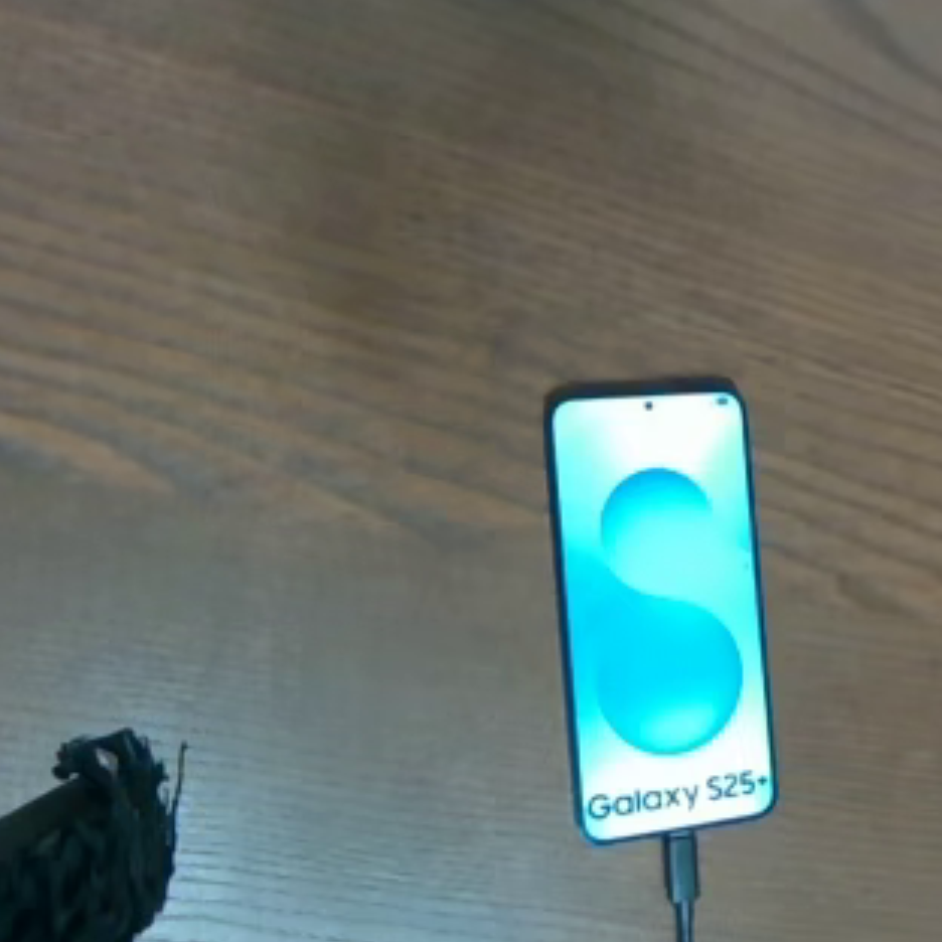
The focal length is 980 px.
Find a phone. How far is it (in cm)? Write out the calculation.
Position in the image: (647, 439)
Edges: (643, 382), (677, 828)
Apparent size = √((677 − 643)² + (828 − 382)²) = 447 px
True size ≈ 16.1 cm
Depth = focal length × true size ÷ apparent size = 980 × 16.1 ÷ 447 = 35.3 cm
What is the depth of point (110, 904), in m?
0.10
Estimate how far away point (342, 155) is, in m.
0.34
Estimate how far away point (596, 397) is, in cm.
35.5
